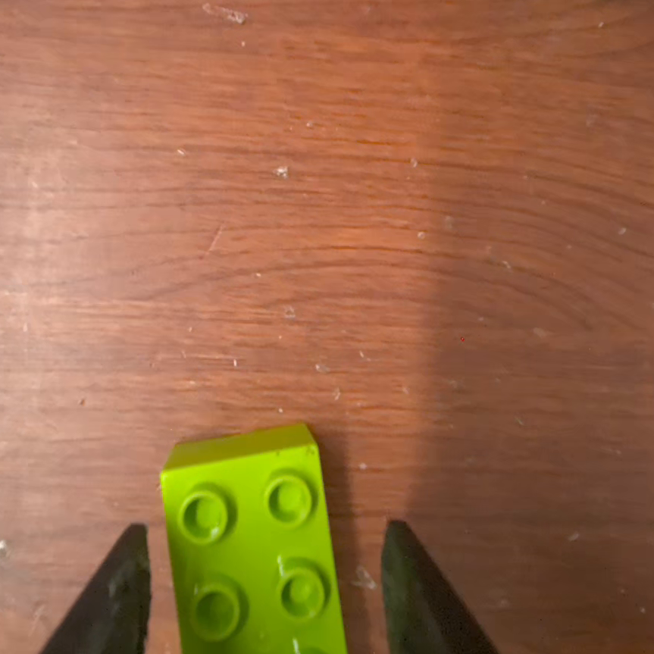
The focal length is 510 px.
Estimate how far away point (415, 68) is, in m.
0.122
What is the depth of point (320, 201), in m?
0.119
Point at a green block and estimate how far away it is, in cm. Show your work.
Location: (257, 596)
Edges: (175, 594), (335, 574)
Size in pixels = √((335 − 175)² + (594 − 574)²) = 161 px
Physical size ≈ 2.9 cm
Depth = focal length × physical size / size in pixels = 510 × 2.9 / 161 = 9.2 cm
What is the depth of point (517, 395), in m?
0.119
